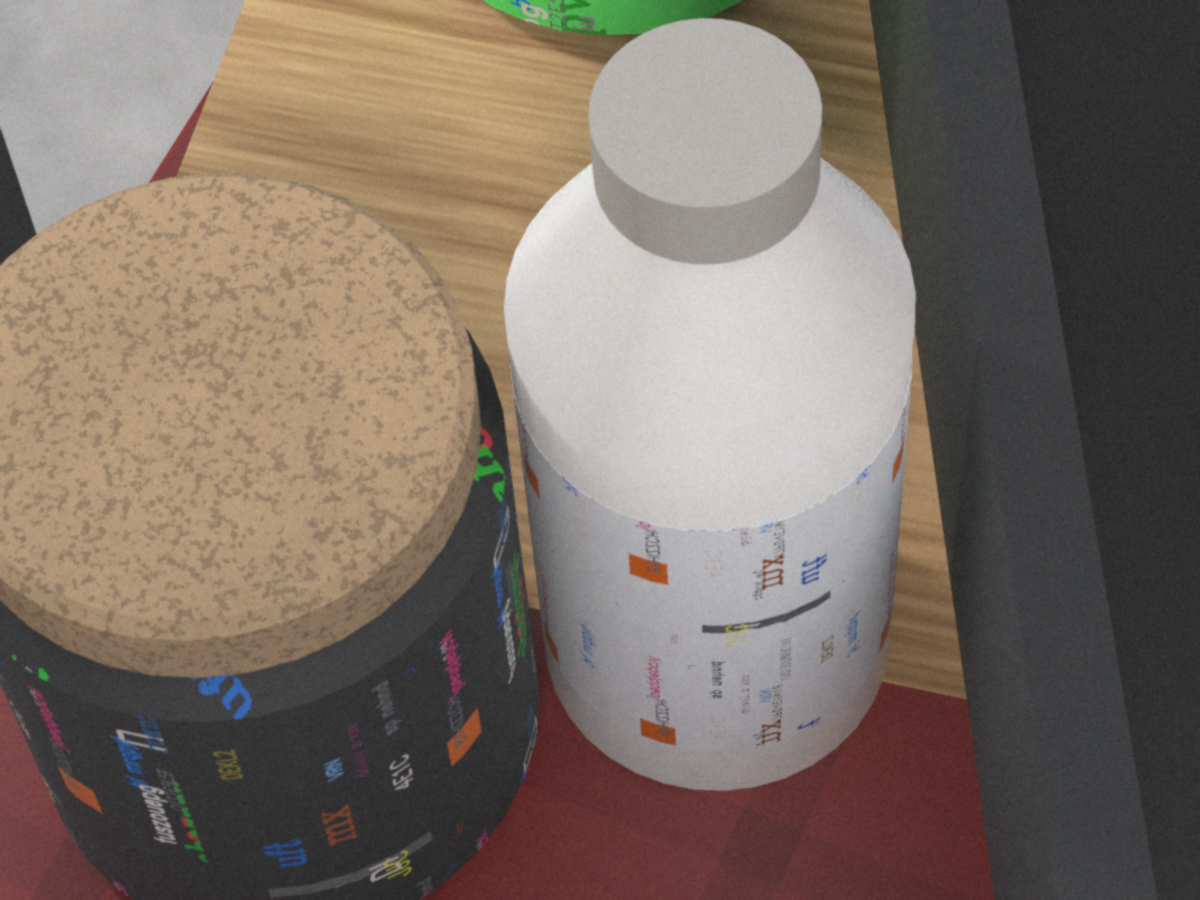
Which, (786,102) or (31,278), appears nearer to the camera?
(786,102)

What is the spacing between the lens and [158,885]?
1.644ft

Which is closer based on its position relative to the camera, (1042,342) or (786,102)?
(786,102)

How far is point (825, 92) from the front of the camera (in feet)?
1.962

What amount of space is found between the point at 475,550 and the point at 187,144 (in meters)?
0.172

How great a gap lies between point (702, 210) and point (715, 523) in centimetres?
5.8

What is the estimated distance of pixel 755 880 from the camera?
520 millimetres

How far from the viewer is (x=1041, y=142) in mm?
587

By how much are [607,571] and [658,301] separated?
59mm

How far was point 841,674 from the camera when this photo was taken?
1.666 feet

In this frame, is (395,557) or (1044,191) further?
(1044,191)

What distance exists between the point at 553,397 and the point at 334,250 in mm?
39

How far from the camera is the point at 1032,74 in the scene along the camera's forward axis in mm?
594

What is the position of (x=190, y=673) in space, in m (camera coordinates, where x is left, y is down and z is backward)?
(0.055, 0.030, -0.437)

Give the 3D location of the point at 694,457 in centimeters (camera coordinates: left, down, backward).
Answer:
(-1.3, 0.1, -43.9)

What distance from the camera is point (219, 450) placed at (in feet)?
1.447

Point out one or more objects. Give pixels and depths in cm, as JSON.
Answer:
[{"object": "bottle", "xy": [712, 416], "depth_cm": 43.5}]

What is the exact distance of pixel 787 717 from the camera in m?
0.509
